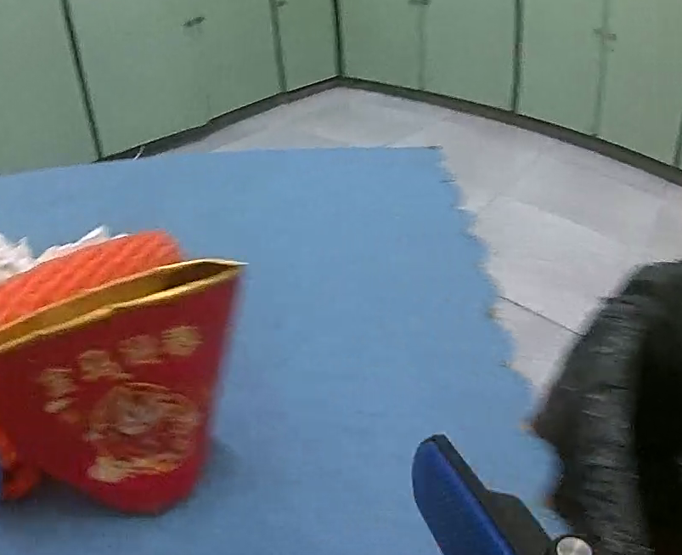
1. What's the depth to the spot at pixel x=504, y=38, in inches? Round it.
72 inches
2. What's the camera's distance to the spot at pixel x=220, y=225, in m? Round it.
0.34 metres
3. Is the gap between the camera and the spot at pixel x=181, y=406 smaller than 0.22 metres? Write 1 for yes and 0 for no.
1
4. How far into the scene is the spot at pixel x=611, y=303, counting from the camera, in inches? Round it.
10 inches
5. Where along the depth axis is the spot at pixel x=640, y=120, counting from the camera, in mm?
1634 millimetres
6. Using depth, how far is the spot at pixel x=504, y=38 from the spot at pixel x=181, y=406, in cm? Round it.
207 centimetres
